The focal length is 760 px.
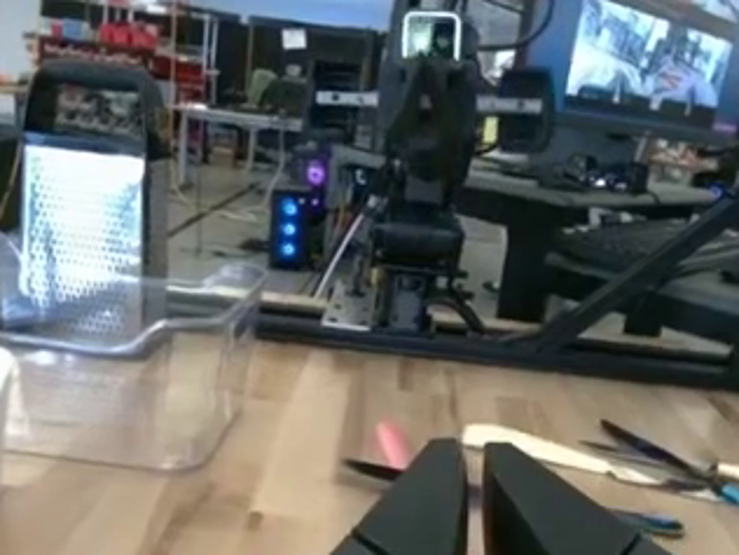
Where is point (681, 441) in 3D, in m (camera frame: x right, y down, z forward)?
(0.200, 0.105, 0.469)

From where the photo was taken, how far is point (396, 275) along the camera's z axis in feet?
2.18

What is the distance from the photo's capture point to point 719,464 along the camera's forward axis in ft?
1.45

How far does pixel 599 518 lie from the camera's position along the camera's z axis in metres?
0.08

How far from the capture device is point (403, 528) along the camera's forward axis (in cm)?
7.5

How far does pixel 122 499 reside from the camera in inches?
13.97

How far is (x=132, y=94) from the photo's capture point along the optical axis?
24.96 inches

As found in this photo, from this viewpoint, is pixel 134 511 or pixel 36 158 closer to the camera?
pixel 134 511

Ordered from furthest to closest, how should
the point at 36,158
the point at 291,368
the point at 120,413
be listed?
the point at 36,158 → the point at 291,368 → the point at 120,413

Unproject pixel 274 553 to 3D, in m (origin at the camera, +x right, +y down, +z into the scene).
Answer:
(-0.042, 0.123, 0.331)

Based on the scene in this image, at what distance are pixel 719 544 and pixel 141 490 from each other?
0.29 metres

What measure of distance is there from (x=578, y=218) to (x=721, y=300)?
0.21 meters

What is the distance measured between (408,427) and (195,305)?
218mm

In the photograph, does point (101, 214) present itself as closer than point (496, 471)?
No

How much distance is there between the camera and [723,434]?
485mm

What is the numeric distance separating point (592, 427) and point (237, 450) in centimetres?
22.4

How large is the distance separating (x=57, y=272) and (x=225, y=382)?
228mm

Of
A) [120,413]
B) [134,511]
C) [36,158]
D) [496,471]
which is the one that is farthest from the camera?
[36,158]

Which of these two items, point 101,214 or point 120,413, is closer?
point 120,413

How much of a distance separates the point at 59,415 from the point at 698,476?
0.36m

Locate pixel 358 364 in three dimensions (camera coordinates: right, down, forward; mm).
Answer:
(-7, 61, 525)

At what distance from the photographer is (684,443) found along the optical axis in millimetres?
466

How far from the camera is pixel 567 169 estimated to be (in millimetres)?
1054
